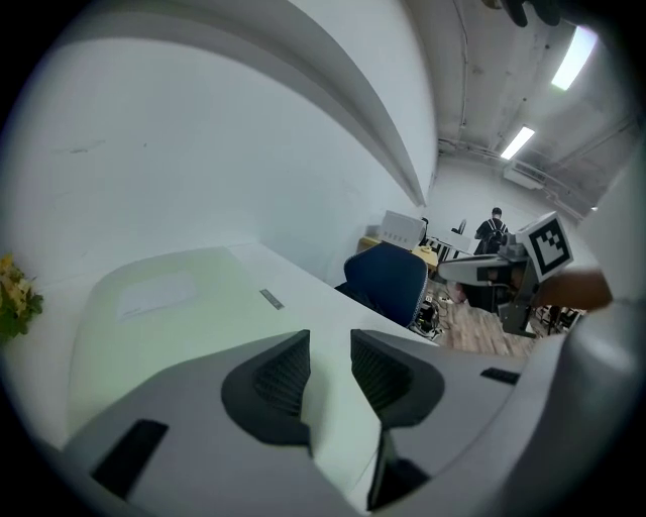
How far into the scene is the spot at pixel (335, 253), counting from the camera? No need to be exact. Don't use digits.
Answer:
one hundred centimetres
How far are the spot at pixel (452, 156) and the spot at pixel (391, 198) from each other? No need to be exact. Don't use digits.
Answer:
three hundred eighty-four centimetres
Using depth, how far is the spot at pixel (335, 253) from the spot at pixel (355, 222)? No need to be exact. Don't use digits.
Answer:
twenty-eight centimetres
